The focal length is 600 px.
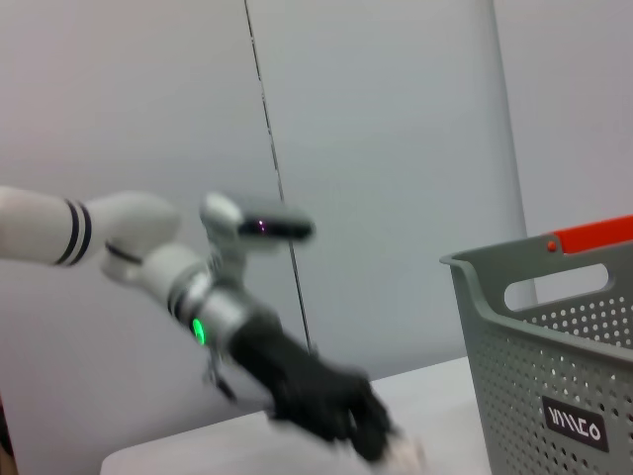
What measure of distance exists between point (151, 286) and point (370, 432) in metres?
0.247

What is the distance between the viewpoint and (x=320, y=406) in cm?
46.6

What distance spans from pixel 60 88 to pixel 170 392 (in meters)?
0.428

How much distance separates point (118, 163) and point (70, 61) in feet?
0.464

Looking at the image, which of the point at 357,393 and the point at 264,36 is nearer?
the point at 357,393

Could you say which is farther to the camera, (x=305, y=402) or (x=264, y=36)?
(x=264, y=36)

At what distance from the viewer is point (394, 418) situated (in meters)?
0.683

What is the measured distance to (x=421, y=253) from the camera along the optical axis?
901 mm

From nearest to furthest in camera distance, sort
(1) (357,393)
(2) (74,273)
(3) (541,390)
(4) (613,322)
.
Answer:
(3) (541,390)
(1) (357,393)
(4) (613,322)
(2) (74,273)

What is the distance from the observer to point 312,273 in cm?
87.0

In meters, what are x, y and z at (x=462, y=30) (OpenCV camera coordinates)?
(0.204, -0.306, 0.885)

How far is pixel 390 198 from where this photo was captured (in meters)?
0.886

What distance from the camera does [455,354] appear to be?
3.021 ft

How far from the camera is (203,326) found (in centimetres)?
53.1

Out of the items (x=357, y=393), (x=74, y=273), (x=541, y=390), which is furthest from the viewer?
(x=74, y=273)

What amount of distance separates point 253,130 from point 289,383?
0.454 meters

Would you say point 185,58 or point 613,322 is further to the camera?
point 185,58

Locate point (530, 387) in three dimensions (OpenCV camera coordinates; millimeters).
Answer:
(142, 102, 413)

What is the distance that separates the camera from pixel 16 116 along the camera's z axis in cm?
77.4

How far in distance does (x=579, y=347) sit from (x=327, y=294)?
0.549 metres

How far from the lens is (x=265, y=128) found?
84.1 centimetres

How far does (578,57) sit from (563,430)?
52.6 centimetres

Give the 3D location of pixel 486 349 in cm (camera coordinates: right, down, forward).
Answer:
(12.6, 8.5, 46.3)
